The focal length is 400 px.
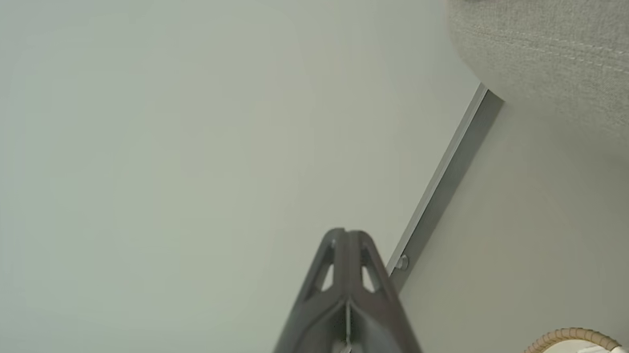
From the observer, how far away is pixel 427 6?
2.196 feet

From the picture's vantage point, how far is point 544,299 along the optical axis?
0.563 m

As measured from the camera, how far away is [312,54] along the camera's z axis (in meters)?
0.679

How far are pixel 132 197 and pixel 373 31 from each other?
0.511 metres

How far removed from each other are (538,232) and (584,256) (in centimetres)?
9.7

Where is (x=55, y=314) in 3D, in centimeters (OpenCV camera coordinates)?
(-54.6, 28.8, 80.5)

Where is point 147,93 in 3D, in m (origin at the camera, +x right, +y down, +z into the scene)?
(-0.266, -0.132, 0.669)

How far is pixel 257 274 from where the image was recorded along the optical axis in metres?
0.835

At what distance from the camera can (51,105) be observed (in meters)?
0.649

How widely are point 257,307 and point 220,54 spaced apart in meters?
0.534

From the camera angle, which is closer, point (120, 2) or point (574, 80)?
point (574, 80)

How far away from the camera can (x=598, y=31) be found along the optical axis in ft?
0.696

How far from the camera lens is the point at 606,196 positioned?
0.530 meters

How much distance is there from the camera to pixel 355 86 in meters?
0.706

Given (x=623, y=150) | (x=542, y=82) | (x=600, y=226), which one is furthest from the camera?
(x=600, y=226)

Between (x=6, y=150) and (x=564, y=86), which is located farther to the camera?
(x=6, y=150)

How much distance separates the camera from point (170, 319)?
2.789ft

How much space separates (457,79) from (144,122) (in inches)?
21.54

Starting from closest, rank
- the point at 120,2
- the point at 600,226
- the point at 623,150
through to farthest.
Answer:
1. the point at 623,150
2. the point at 600,226
3. the point at 120,2

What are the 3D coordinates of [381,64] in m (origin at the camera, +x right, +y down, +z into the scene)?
(0.116, -0.189, 0.697)

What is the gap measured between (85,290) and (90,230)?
0.495 ft

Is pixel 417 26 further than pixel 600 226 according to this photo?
Yes

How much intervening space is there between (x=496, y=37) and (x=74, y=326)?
0.940 m
